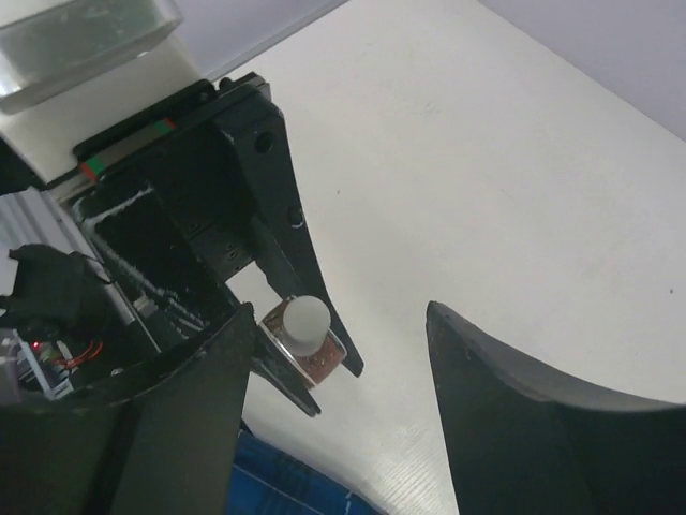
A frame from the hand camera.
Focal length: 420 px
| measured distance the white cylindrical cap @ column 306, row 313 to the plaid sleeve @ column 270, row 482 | 33 cm |
